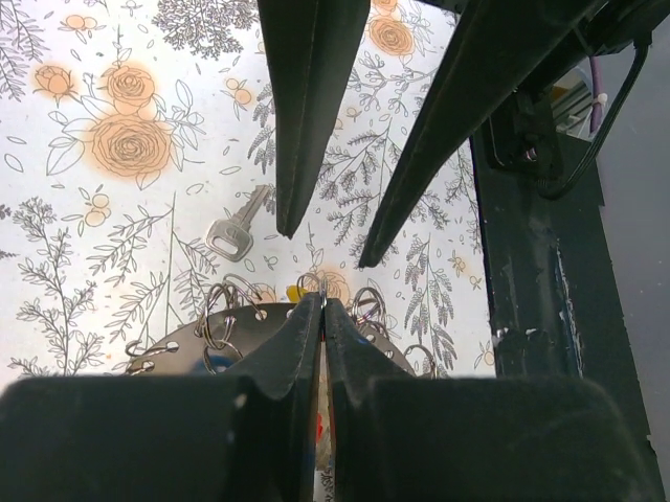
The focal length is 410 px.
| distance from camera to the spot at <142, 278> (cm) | 21 |
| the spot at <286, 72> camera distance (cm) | 9 |
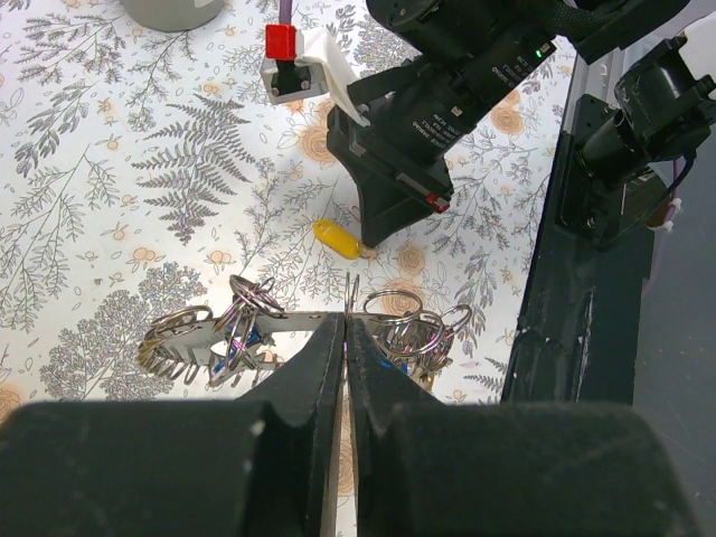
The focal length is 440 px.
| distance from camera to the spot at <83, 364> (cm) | 32 |
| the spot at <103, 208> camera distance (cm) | 36 |
